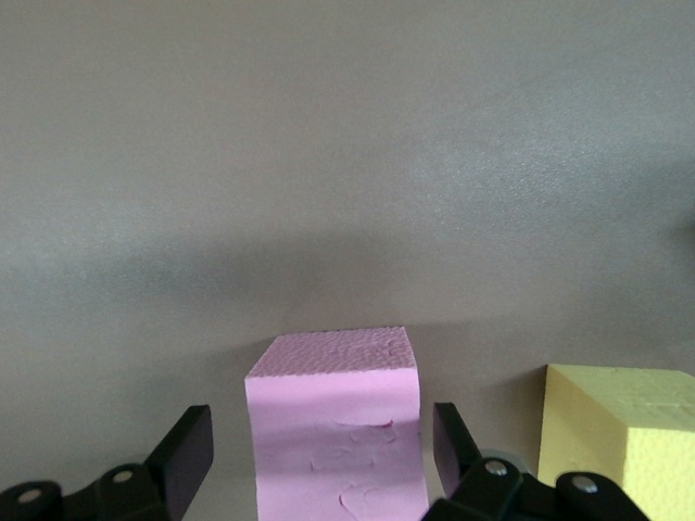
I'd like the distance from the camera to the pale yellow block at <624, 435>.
13.7 cm
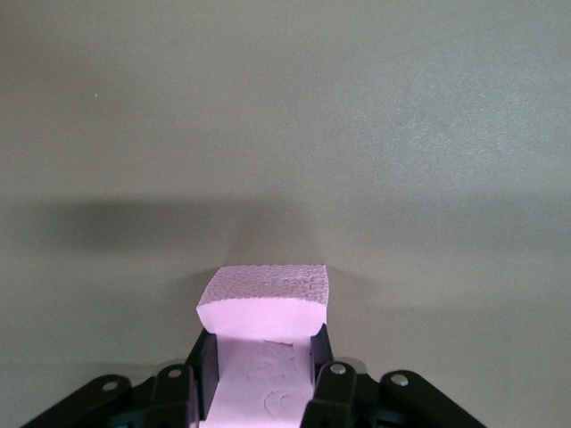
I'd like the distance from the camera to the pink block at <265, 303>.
13.8 cm
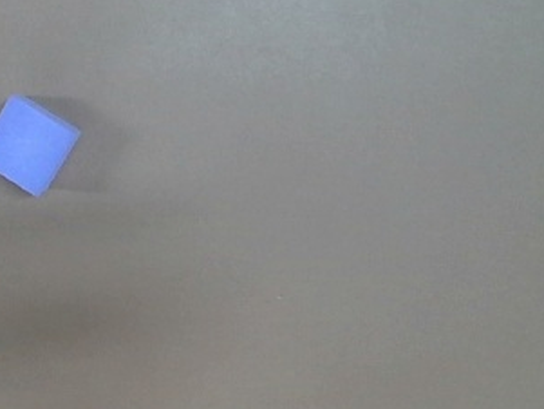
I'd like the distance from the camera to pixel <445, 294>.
67.2 cm
